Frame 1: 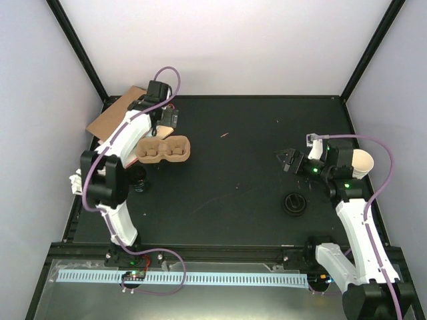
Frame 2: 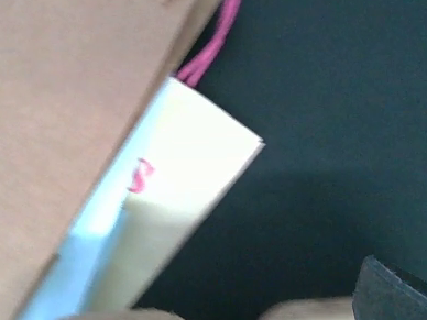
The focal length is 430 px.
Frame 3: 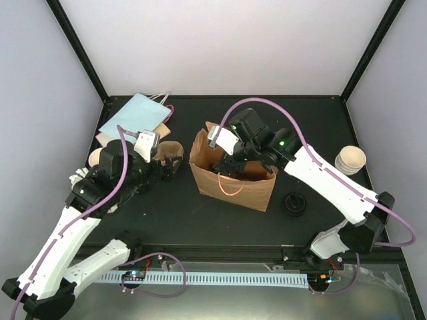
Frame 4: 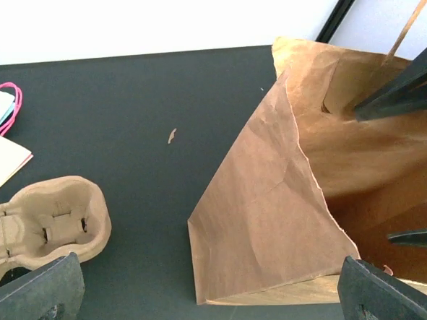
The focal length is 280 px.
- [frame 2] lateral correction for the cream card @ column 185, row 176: right
